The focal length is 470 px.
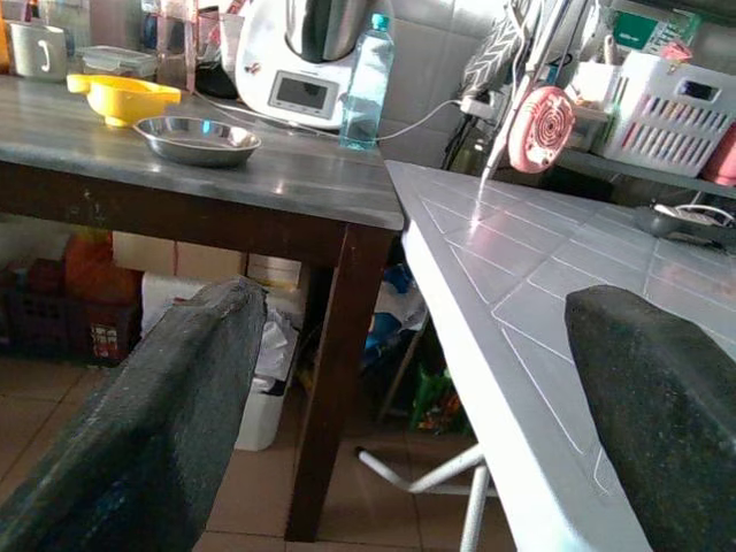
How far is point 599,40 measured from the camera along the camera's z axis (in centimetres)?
96.9

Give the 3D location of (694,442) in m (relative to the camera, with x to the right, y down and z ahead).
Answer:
(0.045, 0.024, 0.063)

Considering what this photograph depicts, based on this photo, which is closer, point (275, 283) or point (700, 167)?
point (700, 167)

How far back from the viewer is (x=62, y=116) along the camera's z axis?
0.65 meters

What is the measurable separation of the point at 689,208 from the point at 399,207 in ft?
2.25

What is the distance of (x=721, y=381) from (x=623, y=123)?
3.139 ft

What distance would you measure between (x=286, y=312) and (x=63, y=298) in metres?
0.55

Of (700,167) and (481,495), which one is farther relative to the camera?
(700,167)

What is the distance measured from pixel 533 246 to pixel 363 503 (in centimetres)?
72.2

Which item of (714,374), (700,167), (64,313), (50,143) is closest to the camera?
(714,374)

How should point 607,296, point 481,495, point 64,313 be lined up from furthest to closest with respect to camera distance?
1. point 64,313
2. point 481,495
3. point 607,296

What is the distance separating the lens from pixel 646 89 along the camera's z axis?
839mm

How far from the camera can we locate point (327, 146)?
0.84 meters

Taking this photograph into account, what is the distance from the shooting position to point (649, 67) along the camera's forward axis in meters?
0.83

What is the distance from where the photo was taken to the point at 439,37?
3.657 feet

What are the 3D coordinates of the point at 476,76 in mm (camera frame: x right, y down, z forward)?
(234, -409, 990)

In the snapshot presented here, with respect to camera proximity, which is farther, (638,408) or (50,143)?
(50,143)

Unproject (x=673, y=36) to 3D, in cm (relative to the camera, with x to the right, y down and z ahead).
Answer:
(71.7, -54.2, 108.4)

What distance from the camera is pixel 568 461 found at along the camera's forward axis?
249 mm

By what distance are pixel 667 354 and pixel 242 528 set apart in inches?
40.10

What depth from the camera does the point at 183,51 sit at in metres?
0.96

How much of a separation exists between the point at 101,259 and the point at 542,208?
99.2cm

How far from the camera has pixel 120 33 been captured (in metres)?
1.03
